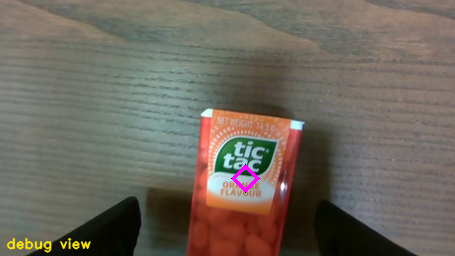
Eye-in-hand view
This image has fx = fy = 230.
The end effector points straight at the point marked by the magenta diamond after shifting 0.8cm to the right and 2.2cm up.
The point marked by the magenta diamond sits 8.3cm from the camera.
